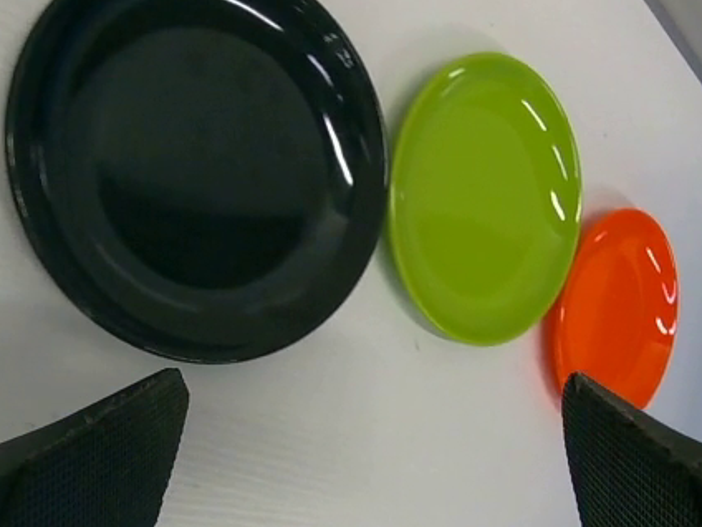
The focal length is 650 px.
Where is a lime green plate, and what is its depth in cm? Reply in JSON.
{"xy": [485, 169], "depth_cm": 34.7}
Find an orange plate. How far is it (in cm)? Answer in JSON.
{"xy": [611, 323], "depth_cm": 44.8}
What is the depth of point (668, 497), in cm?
8.9
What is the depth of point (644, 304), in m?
0.47
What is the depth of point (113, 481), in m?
0.11
